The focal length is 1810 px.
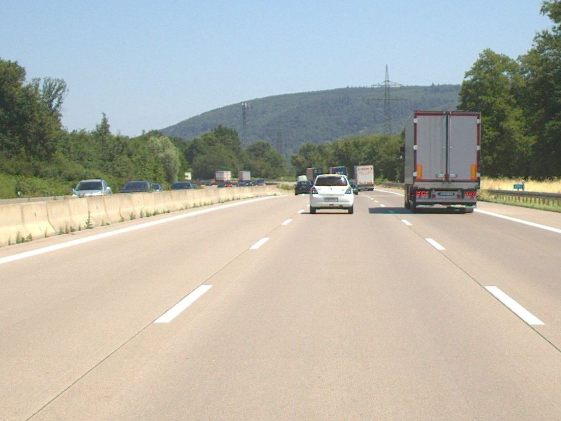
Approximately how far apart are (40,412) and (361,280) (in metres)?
13.9

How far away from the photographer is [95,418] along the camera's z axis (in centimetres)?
1121

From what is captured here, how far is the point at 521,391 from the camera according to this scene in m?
12.5

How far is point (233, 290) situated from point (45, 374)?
9.46m

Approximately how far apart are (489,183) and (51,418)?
2293 inches

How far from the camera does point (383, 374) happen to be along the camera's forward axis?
13680 millimetres

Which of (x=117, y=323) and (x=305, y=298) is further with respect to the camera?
(x=305, y=298)

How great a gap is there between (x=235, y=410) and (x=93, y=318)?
7.34 m

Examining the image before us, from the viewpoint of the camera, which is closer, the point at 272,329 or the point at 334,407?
the point at 334,407

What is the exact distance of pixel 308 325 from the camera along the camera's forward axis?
17.9m

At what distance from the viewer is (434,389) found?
1258cm

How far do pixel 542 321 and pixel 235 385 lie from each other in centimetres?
605

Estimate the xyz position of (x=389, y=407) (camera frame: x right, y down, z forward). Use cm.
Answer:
(70, 126, 1161)

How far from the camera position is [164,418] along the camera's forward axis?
11175mm

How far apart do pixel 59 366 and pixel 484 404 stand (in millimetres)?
3799

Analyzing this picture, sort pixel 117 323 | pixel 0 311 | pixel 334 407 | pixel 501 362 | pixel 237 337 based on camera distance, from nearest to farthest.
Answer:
pixel 334 407, pixel 501 362, pixel 237 337, pixel 117 323, pixel 0 311

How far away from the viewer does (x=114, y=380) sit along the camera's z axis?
42.9ft

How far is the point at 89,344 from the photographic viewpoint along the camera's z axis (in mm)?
15710

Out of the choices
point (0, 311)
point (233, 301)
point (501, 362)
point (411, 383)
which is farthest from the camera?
point (233, 301)

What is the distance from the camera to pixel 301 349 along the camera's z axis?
15.4 meters

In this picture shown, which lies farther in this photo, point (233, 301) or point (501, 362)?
point (233, 301)

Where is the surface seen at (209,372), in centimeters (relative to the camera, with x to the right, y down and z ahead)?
(-53, 120, 1363)

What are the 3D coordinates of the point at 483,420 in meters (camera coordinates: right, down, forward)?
(1.25, 1.28, 11.06)
